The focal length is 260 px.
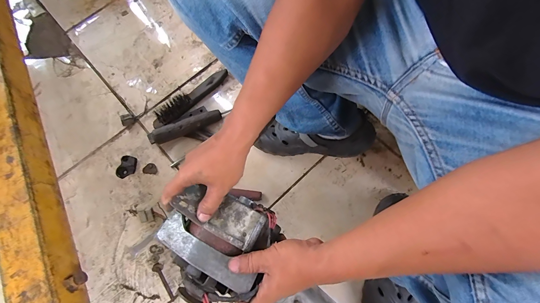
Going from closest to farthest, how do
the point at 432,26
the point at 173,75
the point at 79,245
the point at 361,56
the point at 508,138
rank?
the point at 508,138 < the point at 432,26 < the point at 361,56 < the point at 79,245 < the point at 173,75

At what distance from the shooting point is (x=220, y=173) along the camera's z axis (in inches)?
12.89

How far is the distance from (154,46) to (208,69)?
0.185m

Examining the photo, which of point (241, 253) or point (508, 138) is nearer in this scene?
point (508, 138)

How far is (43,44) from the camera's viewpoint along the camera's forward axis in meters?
0.775

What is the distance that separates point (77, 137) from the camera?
66.5cm

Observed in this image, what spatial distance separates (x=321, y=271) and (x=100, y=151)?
619mm

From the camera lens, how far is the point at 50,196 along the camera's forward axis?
1.598 feet

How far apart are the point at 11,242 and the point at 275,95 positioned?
484 mm

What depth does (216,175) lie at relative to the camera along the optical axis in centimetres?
32.8

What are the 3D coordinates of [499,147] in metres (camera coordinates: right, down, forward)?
(0.221, -0.004, 0.252)

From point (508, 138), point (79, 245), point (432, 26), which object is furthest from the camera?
point (79, 245)

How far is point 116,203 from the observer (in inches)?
23.87

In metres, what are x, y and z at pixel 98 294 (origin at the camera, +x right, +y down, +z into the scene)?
(-0.354, 0.295, 0.541)

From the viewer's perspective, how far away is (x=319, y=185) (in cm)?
61.1

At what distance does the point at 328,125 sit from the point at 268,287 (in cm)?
28.7

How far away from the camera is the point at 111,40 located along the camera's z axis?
776 millimetres

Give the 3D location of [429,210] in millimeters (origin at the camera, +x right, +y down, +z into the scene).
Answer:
(137, 50, 224)

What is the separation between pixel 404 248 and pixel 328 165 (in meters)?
0.394

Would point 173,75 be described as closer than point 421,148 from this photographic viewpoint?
No

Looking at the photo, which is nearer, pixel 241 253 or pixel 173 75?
pixel 241 253

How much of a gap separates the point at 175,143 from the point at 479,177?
23.70 inches

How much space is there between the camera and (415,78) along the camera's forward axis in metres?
0.310
